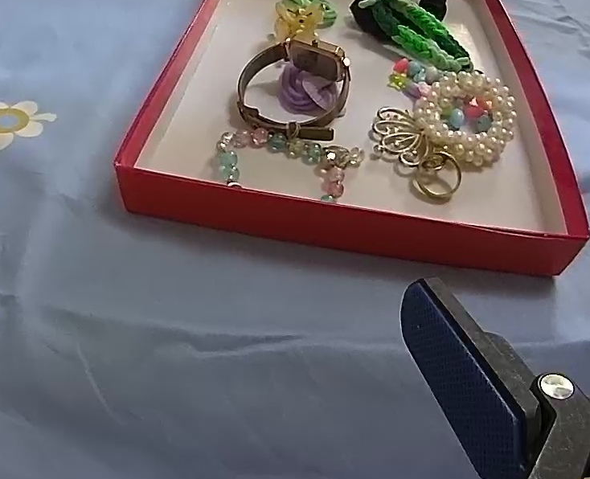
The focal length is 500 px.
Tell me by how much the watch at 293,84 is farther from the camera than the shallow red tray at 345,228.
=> 69 mm
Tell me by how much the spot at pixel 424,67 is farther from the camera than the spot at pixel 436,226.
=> 101 mm
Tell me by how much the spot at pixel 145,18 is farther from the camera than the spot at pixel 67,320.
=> 133 mm
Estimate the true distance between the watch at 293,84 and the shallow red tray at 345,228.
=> 109 mm
